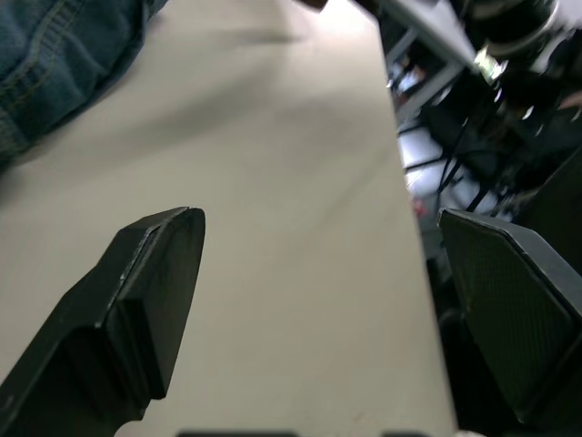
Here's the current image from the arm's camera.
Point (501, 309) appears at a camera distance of 7.2 centimetres.
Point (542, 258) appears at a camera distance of 6.6 centimetres.
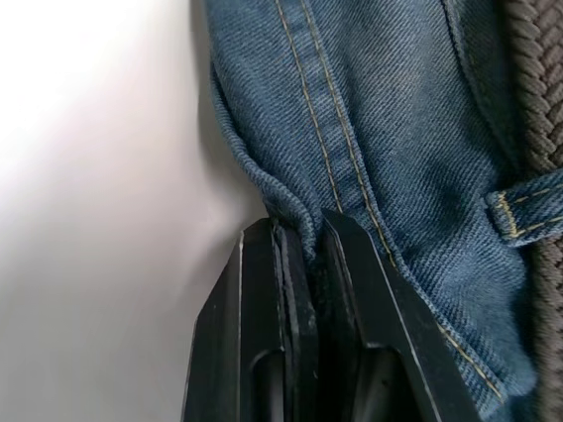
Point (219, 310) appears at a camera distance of 6.4 centimetres.
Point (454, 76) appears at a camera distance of 10.7 centimetres.
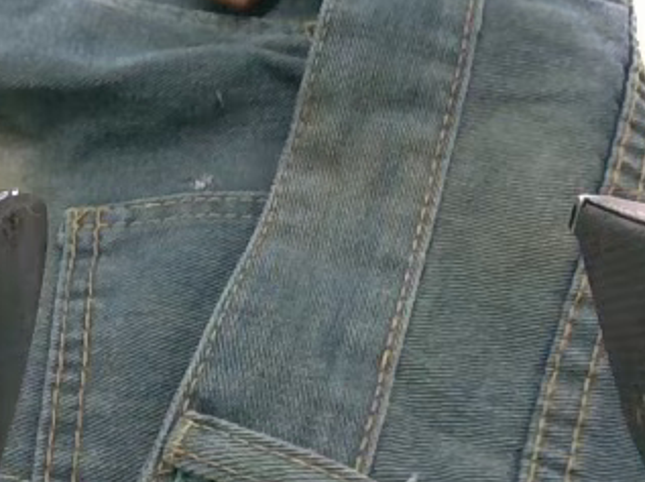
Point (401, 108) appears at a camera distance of 20.8 centimetres.
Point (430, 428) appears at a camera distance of 17.7 centimetres.
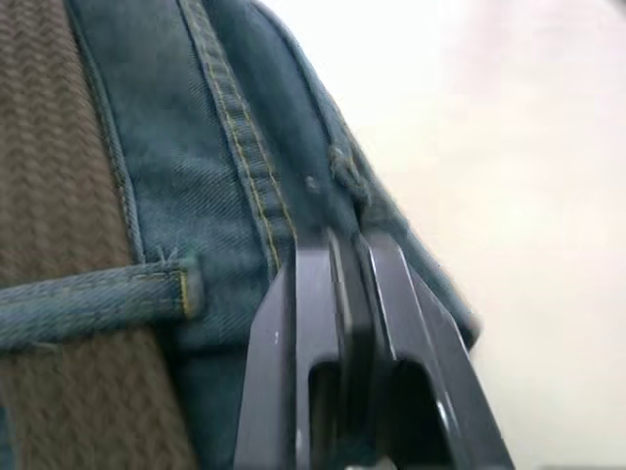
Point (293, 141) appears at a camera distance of 11.8 centimetres.
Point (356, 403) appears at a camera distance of 6.4 centimetres.
